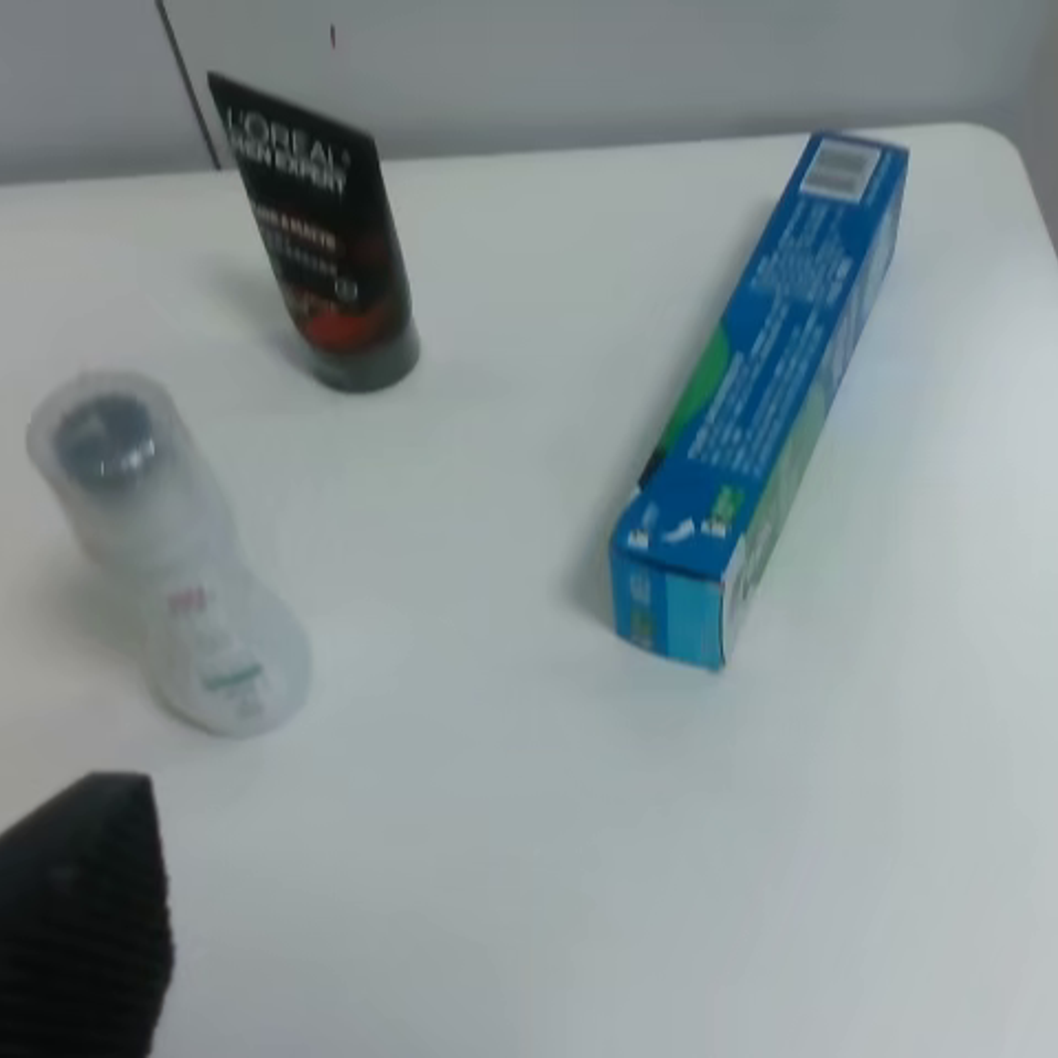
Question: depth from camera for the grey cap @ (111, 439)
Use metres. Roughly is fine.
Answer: 0.34 m.

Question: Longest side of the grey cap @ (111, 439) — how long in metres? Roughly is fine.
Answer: 0.05 m.

